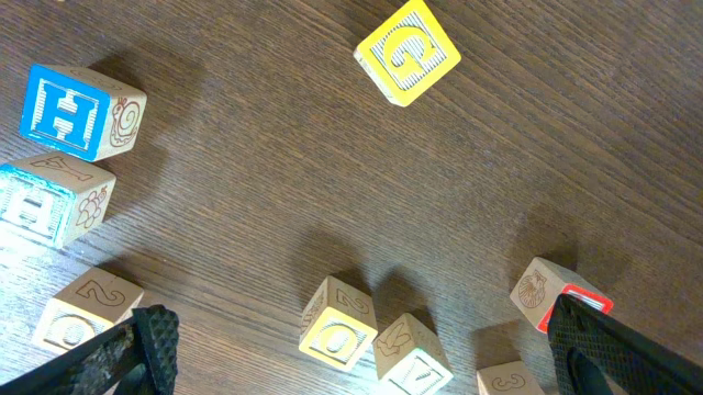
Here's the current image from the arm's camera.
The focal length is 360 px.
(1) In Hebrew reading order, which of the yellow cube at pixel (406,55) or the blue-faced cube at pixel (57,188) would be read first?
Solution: the yellow cube
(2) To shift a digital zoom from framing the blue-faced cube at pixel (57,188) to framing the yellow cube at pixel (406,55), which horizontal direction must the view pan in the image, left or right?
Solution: right
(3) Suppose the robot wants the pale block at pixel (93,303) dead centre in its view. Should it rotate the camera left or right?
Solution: left
